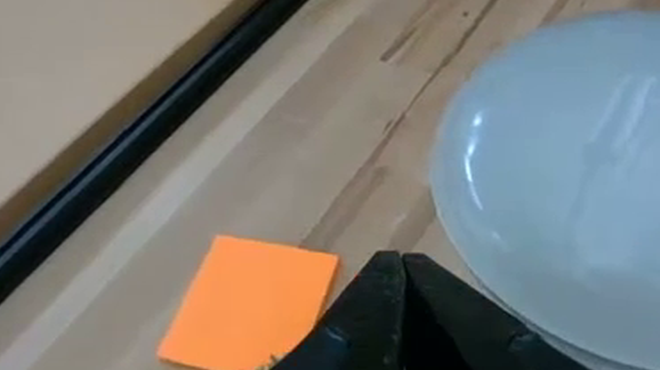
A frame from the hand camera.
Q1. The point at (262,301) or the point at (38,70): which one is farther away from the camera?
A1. point at (38,70)

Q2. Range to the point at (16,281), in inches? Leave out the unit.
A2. 13.3

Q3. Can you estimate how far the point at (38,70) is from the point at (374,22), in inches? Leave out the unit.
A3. 11.3

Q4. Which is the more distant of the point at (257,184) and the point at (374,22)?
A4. point at (374,22)

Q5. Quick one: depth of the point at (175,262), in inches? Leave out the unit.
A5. 12.9

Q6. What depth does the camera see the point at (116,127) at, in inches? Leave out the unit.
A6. 15.1

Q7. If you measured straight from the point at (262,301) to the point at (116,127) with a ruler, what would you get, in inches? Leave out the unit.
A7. 6.7

